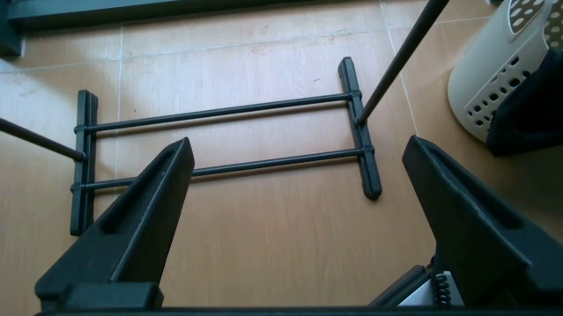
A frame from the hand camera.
less depth (point x=105, y=158 vs point x=313, y=28): Point x=105, y=158
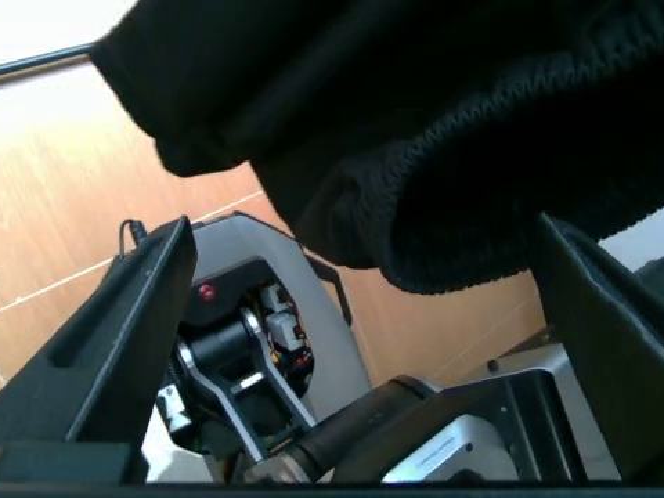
less depth (point x=446, y=360 vs point x=169, y=415): Point x=169, y=415
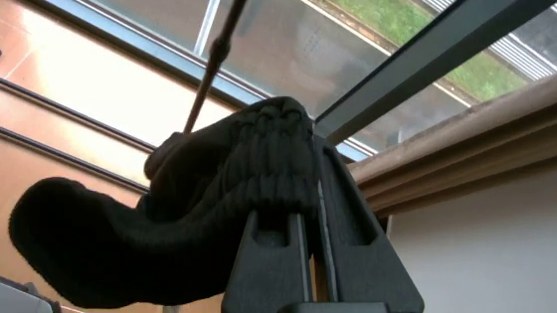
less depth (point x=250, y=63 vs point x=491, y=229): Point x=491, y=229
